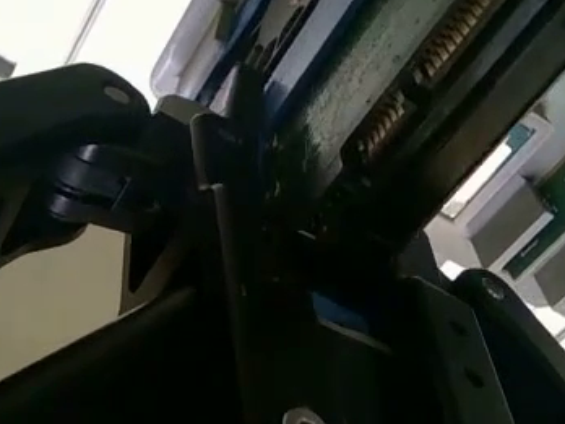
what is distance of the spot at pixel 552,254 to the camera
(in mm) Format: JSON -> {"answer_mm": 278}
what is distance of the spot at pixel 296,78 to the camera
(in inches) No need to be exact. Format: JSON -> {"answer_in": 5}
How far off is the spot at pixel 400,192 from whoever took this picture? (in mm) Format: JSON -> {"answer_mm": 102}
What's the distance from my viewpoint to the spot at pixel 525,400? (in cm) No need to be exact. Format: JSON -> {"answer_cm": 10}
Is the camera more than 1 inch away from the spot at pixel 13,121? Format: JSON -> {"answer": true}
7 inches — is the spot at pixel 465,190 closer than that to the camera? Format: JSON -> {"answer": false}
